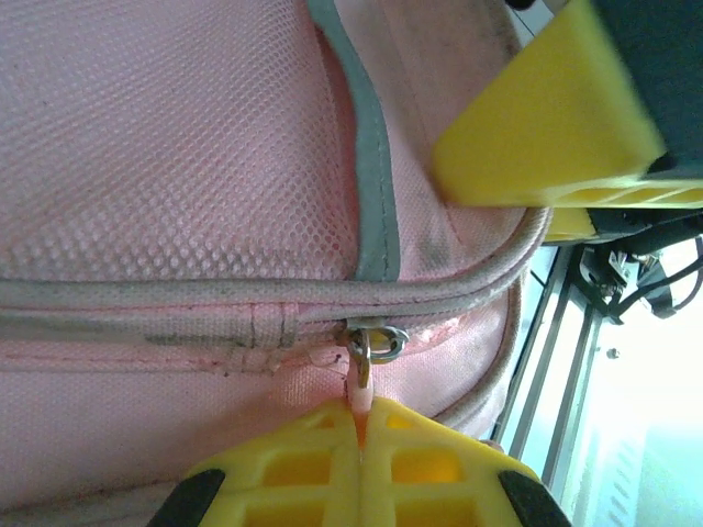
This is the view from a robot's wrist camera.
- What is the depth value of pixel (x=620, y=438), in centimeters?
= 31.8
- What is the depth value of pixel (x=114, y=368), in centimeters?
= 7.7
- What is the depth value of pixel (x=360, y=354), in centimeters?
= 8.6
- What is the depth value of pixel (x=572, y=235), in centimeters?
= 13.6
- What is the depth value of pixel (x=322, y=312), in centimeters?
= 8.1
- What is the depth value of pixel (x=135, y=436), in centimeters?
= 8.1
